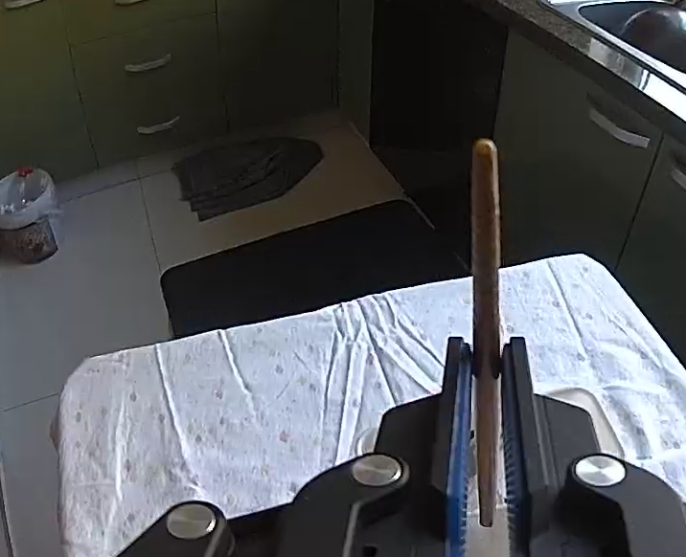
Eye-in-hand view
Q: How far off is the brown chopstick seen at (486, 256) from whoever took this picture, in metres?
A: approx. 0.12m
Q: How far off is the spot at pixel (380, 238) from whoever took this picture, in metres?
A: approx. 1.70m
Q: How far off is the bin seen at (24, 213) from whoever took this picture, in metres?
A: approx. 1.59m
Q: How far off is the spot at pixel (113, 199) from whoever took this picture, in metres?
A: approx. 1.89m
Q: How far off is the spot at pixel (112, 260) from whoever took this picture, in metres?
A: approx. 1.70m
